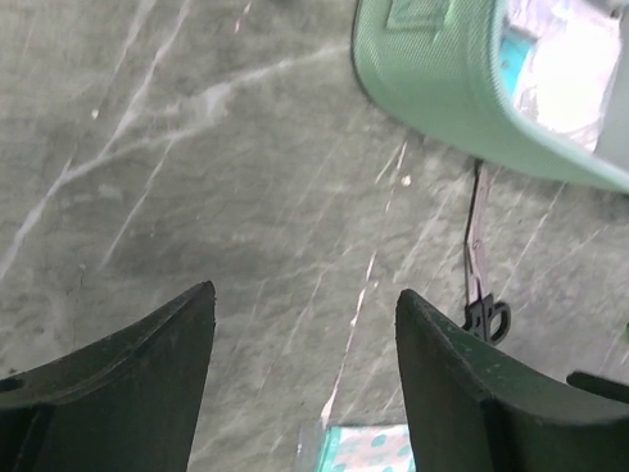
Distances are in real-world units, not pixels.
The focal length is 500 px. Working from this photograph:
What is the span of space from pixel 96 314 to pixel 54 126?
75 millimetres

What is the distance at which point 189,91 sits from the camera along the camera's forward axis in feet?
0.662

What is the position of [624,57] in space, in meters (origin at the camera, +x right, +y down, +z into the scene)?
(0.216, -0.125, 0.342)

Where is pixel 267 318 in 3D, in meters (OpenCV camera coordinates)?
(-0.023, 0.041, 0.251)

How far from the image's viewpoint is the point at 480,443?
69 millimetres

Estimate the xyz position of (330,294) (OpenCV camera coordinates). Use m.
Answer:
(0.009, 0.031, 0.270)

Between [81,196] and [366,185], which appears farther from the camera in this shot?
[366,185]

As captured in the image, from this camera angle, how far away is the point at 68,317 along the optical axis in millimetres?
196

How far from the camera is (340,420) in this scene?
29.9 cm

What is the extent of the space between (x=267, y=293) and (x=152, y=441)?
0.151 meters

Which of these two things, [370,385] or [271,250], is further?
[370,385]

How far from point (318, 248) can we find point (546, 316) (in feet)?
0.825

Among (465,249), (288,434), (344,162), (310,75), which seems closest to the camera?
(310,75)

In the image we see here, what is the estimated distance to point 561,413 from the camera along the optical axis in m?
0.061

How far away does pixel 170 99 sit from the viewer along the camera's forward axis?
7.80 inches

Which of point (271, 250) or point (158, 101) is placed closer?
point (158, 101)

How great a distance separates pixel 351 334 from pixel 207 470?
103 mm

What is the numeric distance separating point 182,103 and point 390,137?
11.5cm

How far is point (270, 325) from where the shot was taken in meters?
0.252

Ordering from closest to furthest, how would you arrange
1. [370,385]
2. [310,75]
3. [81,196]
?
[81,196], [310,75], [370,385]

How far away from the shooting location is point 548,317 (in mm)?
415

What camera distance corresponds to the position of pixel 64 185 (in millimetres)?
184

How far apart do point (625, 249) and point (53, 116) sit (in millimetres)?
491
